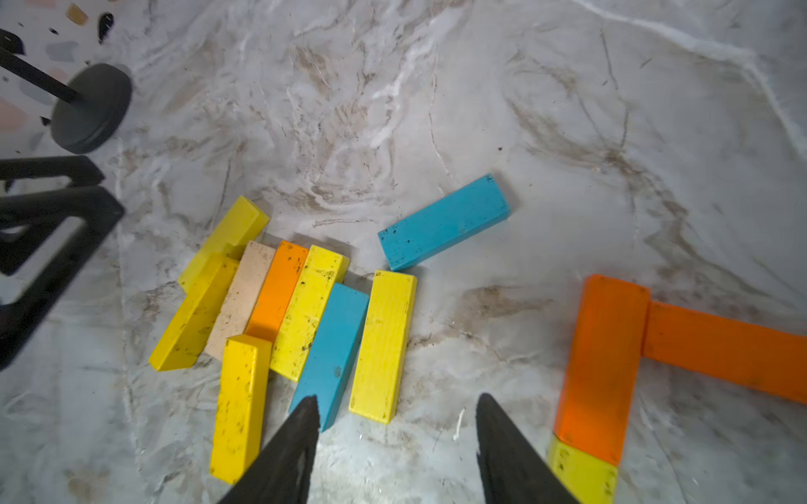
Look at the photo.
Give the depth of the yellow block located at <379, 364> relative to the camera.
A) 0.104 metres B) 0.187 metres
B) 0.187 metres
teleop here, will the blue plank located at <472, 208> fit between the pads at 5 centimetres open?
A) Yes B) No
A) Yes
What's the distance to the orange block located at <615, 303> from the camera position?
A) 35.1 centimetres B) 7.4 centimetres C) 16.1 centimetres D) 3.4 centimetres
C) 16.1 centimetres
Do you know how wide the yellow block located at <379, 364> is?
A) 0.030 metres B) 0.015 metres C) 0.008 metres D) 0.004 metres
A) 0.030 metres
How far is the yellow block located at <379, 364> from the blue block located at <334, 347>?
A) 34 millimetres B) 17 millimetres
A) 34 millimetres
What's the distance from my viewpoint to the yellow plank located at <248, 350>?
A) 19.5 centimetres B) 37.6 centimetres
A) 19.5 centimetres
